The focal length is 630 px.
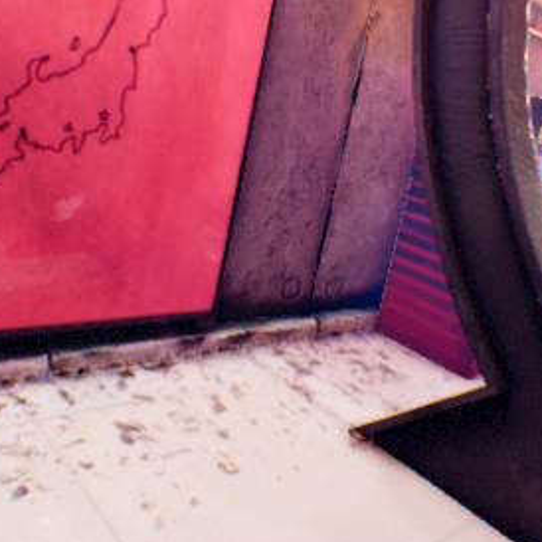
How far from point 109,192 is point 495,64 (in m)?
2.03

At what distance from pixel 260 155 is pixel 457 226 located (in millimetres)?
1513

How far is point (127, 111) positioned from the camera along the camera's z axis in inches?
127

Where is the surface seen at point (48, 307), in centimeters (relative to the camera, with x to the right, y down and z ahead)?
(-113, 16, 337)

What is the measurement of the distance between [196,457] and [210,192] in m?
1.48

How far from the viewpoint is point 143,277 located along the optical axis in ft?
12.0

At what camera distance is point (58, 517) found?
2.56 metres

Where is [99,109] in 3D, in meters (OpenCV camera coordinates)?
(-0.85, -0.82, 3.14)

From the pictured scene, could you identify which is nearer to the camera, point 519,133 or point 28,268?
point 519,133

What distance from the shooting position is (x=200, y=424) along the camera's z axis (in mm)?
3366

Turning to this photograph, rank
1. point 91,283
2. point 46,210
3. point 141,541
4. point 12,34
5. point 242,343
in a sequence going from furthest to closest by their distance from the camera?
point 242,343 → point 91,283 → point 46,210 → point 12,34 → point 141,541

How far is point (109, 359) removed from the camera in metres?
3.72

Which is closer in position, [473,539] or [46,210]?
[473,539]

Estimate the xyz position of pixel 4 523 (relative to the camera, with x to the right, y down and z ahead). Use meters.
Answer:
(-0.95, 0.89, 2.48)

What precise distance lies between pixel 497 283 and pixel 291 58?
6.51 ft

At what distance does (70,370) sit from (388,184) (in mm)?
2748

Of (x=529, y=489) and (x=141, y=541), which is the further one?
(x=529, y=489)

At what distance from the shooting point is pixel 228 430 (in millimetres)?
3363

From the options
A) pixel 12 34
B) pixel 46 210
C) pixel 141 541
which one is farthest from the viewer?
pixel 46 210

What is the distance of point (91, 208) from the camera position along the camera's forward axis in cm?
331

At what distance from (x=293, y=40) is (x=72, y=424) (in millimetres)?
2545

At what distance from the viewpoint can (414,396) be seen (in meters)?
4.16

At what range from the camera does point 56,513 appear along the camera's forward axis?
8.46ft
